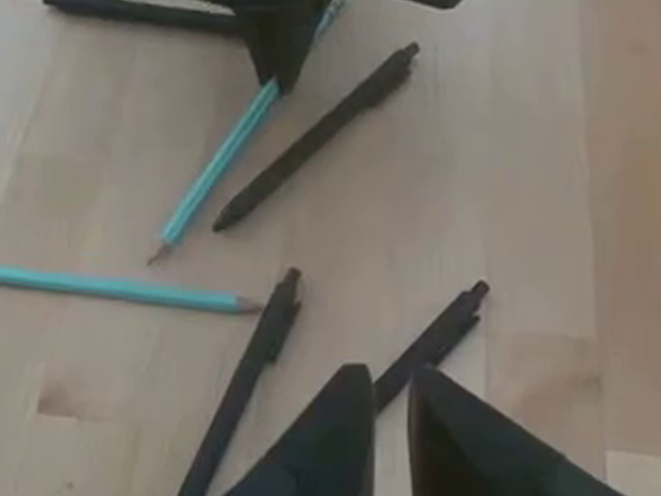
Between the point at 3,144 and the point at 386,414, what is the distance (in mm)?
238

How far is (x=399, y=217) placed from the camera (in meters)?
0.33

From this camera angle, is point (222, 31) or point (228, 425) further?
point (222, 31)

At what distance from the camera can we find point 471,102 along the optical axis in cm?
36.6

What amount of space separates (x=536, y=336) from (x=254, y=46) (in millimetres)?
192

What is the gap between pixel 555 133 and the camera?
0.35 m

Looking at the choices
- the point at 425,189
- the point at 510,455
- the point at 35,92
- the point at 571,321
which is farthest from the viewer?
the point at 35,92

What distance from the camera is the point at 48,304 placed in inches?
12.38

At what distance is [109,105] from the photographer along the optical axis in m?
0.37

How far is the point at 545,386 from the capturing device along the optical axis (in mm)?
292

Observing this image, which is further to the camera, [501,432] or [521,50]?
[521,50]

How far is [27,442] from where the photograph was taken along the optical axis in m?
0.28

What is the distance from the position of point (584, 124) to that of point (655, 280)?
0.291ft

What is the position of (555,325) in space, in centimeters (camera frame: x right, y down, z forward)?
(9.8, 3.4, 30.5)

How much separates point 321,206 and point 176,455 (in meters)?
0.13

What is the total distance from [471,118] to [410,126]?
0.101 ft

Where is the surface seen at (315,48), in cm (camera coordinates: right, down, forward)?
(-0.8, -10.6, 38.5)

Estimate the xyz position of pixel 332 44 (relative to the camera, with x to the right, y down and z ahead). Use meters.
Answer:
(0.001, -0.109, 0.387)

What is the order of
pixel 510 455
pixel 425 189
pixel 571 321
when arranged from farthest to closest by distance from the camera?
1. pixel 425 189
2. pixel 571 321
3. pixel 510 455

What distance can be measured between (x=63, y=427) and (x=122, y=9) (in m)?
0.23

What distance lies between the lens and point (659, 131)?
0.35 m

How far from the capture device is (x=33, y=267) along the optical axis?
0.32 meters

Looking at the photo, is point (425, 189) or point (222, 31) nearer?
point (425, 189)
